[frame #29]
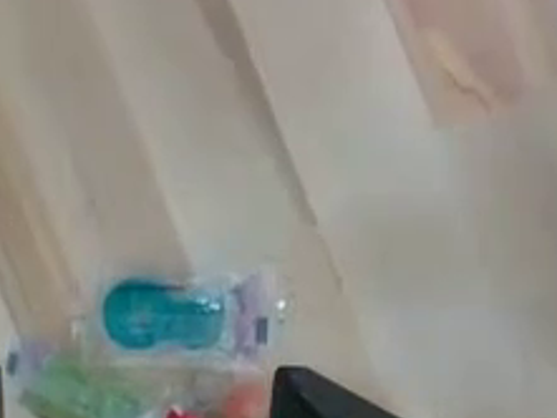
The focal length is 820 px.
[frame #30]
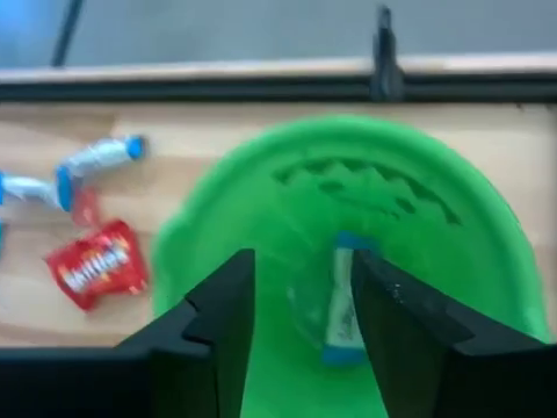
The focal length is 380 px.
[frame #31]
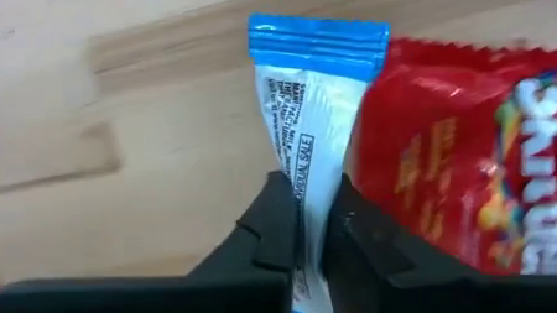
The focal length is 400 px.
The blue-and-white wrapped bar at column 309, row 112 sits nine centimetres from the camera.
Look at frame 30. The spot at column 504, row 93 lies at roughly twenty-eight centimetres from the camera.
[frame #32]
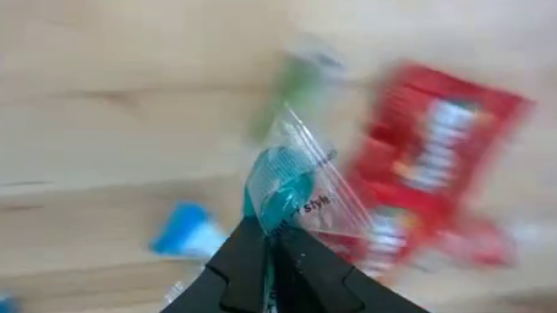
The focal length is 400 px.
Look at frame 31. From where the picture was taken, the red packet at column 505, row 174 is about ten centimetres away.
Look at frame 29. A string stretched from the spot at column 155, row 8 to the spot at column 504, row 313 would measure fifteen centimetres.
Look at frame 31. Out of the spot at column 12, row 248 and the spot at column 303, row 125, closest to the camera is the spot at column 303, row 125.
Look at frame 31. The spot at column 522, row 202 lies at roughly ten centimetres from the camera.
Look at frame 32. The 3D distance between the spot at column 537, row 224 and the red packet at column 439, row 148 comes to eight centimetres.
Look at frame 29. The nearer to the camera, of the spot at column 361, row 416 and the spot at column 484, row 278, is the spot at column 361, row 416.
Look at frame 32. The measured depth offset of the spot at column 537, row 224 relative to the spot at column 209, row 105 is four centimetres.
